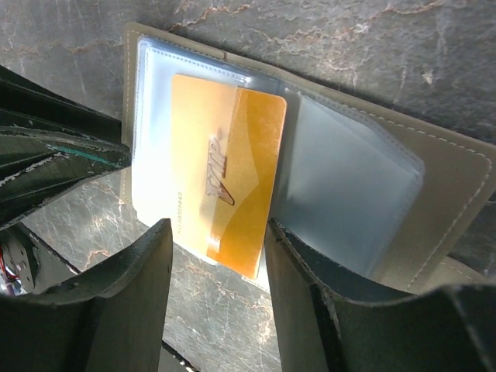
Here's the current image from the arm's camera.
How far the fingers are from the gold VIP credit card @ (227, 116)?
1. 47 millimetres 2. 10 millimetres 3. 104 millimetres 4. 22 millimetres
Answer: 1
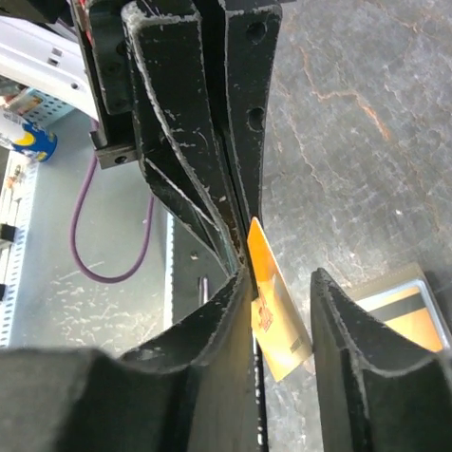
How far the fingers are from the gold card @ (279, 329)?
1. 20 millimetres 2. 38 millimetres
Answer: 2
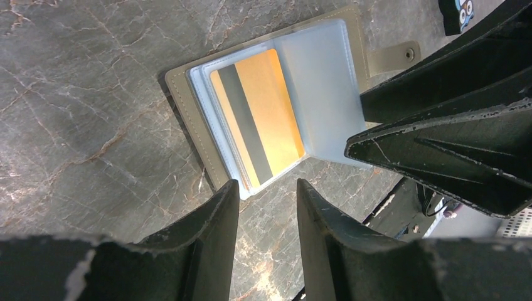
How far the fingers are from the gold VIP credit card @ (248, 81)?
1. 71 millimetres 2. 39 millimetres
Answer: 1
